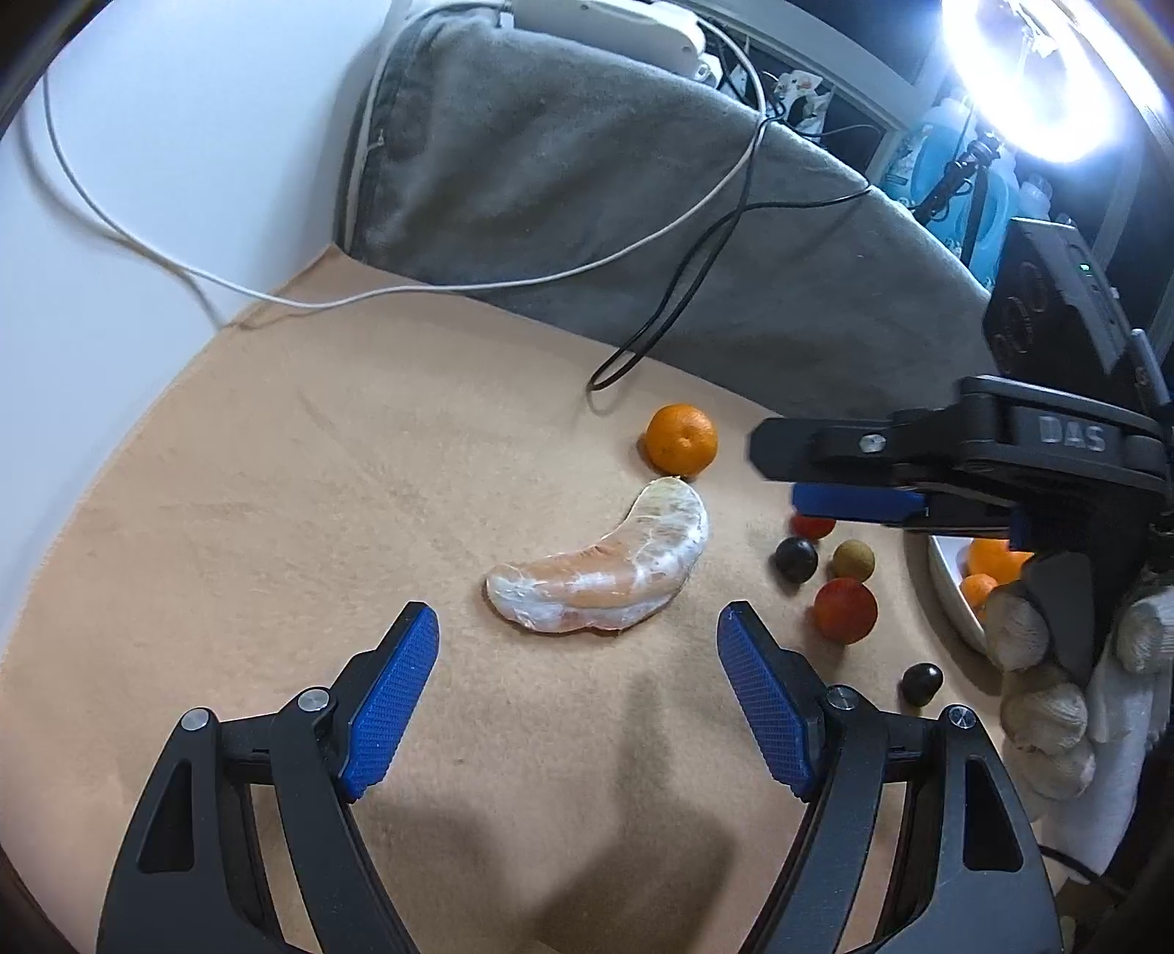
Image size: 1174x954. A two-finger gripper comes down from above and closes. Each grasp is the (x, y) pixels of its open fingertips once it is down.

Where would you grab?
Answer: [[787, 625], [880, 636]]

